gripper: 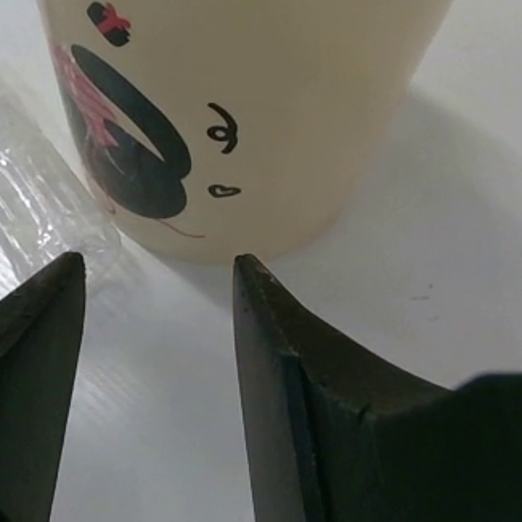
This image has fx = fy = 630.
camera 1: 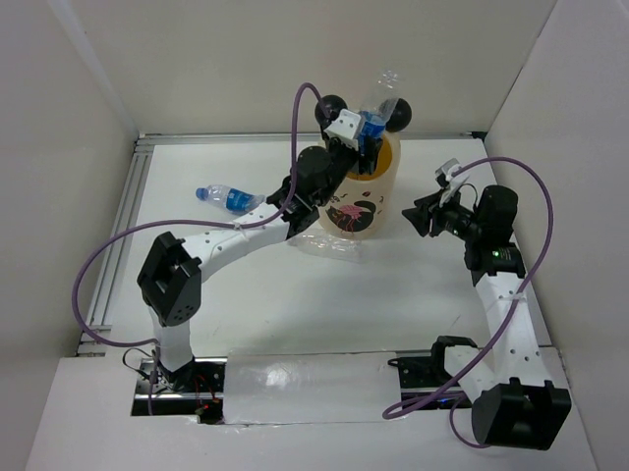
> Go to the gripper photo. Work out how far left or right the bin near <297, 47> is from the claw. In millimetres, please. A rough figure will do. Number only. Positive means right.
+44
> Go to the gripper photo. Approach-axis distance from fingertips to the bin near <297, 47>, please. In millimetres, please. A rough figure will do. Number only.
89
